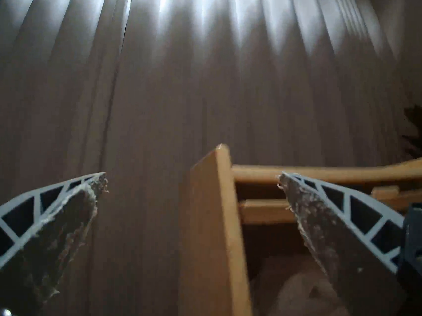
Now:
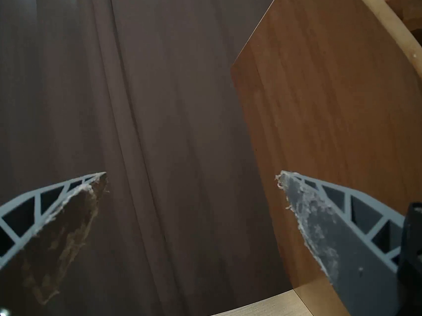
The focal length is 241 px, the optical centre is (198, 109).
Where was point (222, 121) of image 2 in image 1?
[177, 207]
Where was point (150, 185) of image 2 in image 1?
[91, 247]
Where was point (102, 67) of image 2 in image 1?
[87, 123]
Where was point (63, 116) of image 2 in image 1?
[36, 155]
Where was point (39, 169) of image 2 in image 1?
out of view
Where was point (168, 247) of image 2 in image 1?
[88, 311]
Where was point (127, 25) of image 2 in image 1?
[123, 94]
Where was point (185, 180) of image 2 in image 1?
[125, 253]
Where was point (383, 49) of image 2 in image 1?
[222, 239]
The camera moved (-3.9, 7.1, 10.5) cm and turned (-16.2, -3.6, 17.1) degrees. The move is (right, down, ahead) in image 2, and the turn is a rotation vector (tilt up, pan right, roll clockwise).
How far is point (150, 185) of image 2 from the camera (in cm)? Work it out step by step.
Same point in image 1: (91, 247)
Lens distortion: too large to triangulate
Depth ≈ 90.8 cm
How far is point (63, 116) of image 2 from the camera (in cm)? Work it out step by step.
Same point in image 1: (36, 155)
Lens distortion: too large to triangulate
Depth ≈ 92.4 cm
